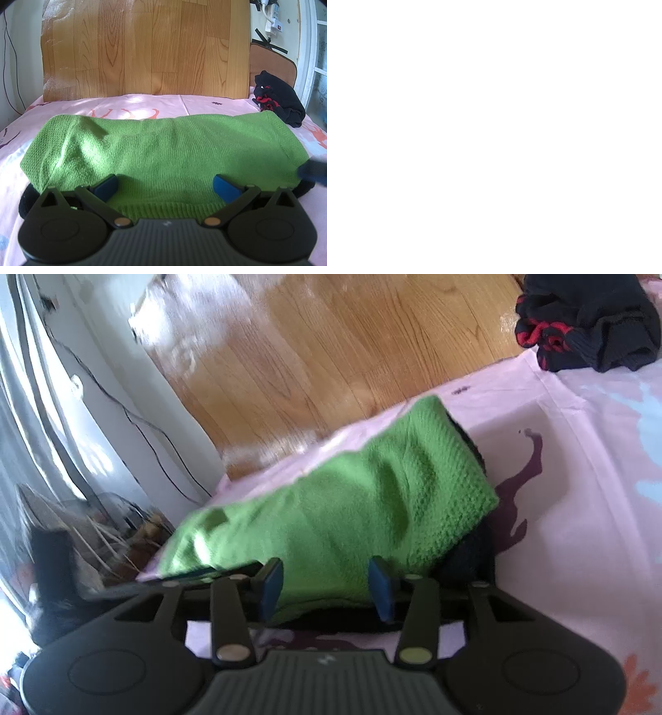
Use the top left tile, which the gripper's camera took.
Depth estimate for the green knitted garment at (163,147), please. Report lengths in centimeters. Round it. 17
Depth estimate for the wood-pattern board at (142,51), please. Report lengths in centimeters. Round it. 41
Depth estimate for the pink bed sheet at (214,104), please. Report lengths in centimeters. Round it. 42
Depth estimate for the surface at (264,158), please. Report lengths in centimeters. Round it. 16
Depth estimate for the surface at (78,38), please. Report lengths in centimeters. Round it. 34
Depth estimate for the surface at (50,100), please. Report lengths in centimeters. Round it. 41
